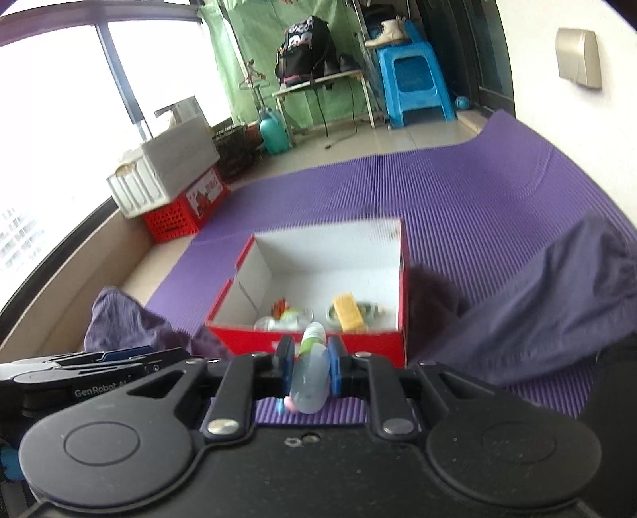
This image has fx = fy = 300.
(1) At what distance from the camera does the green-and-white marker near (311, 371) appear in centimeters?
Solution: 12.2
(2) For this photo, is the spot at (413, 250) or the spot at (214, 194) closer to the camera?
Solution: spot at (413, 250)
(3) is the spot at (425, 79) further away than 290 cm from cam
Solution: no
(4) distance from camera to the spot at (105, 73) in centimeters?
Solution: 88.0
